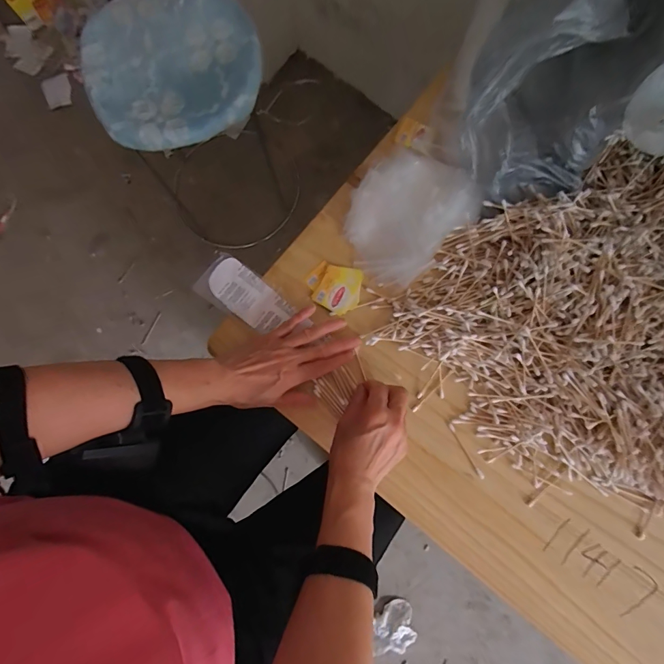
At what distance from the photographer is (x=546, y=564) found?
42.7 cm

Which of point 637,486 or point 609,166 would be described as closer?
point 637,486

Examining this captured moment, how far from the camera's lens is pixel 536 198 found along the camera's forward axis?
46.5cm

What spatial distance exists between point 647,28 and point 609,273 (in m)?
0.233

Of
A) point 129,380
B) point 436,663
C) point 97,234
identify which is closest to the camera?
point 129,380

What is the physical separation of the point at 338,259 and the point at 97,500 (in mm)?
375

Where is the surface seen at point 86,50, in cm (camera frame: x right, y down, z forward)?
(-40.5, -46.6, 63.2)

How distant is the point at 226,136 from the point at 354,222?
2.396 feet

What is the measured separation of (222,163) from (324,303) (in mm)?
718

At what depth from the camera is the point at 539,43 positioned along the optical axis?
0.357 meters

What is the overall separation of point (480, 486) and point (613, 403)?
6.81 inches

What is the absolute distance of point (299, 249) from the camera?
1.634 feet

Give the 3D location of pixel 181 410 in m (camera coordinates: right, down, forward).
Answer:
(-0.149, 0.078, 0.378)

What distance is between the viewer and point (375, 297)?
483mm

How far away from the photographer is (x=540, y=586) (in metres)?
0.424

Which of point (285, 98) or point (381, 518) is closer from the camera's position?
point (381, 518)

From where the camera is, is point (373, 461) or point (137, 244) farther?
point (137, 244)

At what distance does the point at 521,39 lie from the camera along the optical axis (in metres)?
0.356

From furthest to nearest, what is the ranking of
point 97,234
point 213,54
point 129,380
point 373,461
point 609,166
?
point 97,234
point 213,54
point 609,166
point 373,461
point 129,380

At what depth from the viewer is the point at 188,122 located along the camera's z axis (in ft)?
2.006

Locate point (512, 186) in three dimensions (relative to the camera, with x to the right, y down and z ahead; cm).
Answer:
(22.0, -17.7, 46.4)

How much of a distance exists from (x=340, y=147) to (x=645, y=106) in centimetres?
77.9

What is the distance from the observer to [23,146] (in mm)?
1044
